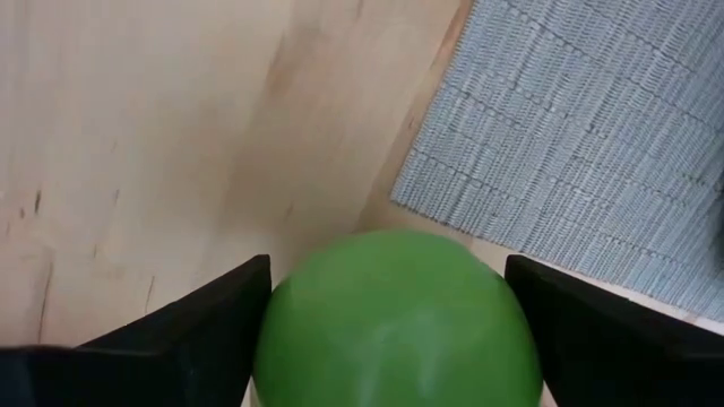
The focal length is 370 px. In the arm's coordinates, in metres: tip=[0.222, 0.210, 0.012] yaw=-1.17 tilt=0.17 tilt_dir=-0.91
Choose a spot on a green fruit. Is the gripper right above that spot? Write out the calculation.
Green fruit: at (395, 328)
Spot straight below the gripper: (395, 267)
Offset right in the image ≈ -0.009 m
Offset up in the image ≈ 0.006 m, after correcting for the viewing angle (in raw pixels, the point is below the landing spot)
Image right, in the arm's axes = (cos(yaw), sin(yaw)) = (cos(-1.17), sin(-1.17)) = (0.390, -0.921)
Image up, in the arm's axes = (-sin(yaw), cos(yaw)) = (0.921, 0.390)
Move = offset right × image right + offset up × image up = -0.009 × (0.390, -0.921) + 0.006 × (0.921, 0.390) = (0.002, 0.011) m
Target = tip + move = (0.222, 0.210) + (0.002, 0.011) = (0.224, 0.221) m
Distance to move = √(0.002² + 0.011²) = 0.011 m
Lined up (within 0.02 m)? 0.011 < 0.02, so yes
